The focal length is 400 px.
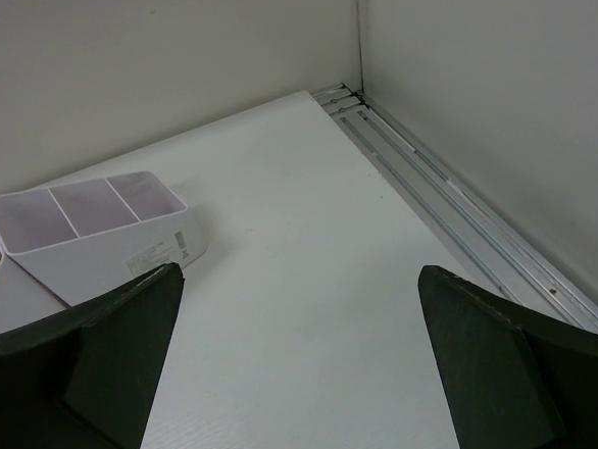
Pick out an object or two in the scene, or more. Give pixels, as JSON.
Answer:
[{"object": "organizer", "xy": [87, 230]}]

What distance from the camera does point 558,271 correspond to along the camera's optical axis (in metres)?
0.42

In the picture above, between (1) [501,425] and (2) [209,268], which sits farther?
(2) [209,268]

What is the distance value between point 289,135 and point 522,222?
1.068 feet

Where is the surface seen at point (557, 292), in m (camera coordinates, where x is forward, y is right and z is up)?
(0.399, 0.258, -0.068)

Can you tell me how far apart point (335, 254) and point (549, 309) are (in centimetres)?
21.5

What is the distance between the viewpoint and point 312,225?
18.34 inches

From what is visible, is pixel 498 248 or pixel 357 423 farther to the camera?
pixel 498 248

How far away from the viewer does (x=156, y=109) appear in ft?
1.91

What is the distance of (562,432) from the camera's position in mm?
68

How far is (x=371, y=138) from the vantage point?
0.58 metres

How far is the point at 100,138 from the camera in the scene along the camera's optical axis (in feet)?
1.89

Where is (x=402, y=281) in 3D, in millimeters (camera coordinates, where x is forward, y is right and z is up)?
(403, 104, -57)

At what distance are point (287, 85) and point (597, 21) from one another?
16.67 inches

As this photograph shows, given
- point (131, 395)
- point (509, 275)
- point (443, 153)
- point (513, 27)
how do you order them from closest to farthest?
point (131, 395), point (513, 27), point (509, 275), point (443, 153)

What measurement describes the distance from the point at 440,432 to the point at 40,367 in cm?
31.8

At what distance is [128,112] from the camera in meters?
0.57

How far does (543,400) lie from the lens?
7.3 centimetres
